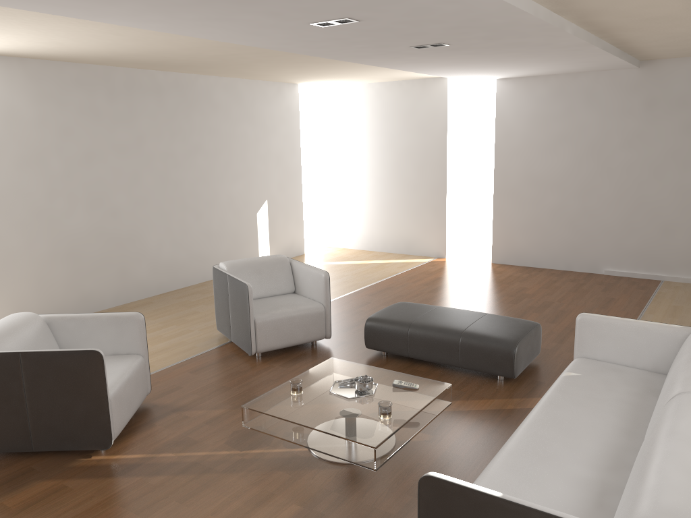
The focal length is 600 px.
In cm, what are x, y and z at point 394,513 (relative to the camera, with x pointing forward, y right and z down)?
(290, 24, 123)

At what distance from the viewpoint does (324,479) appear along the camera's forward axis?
3208mm

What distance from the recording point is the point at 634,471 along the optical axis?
2226 millimetres

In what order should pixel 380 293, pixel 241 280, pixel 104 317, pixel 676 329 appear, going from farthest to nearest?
pixel 380 293, pixel 241 280, pixel 104 317, pixel 676 329

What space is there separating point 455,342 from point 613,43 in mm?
3293

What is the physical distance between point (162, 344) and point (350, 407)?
2634mm

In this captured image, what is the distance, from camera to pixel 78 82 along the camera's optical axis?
607 cm

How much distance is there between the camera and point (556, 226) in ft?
25.9

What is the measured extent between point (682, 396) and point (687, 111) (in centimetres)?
548

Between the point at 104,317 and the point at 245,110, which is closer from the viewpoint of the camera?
the point at 104,317

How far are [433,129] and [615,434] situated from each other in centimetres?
636

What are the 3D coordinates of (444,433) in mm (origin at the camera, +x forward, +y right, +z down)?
(3670, 606, 1070)

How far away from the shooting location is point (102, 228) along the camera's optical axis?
6.46 m

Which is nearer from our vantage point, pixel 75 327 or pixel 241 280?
pixel 75 327

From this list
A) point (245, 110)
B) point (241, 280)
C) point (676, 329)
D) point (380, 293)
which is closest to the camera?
point (676, 329)

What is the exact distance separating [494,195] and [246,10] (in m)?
5.58

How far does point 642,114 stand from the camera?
23.3 ft

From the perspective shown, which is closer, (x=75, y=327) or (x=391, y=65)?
(x=75, y=327)

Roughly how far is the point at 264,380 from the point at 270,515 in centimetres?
168

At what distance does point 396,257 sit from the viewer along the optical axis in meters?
9.04

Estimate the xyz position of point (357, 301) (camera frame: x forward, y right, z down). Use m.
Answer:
(6.65, 0.13, 0.48)

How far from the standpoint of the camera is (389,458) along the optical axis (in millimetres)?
3065

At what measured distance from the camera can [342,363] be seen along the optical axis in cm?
404
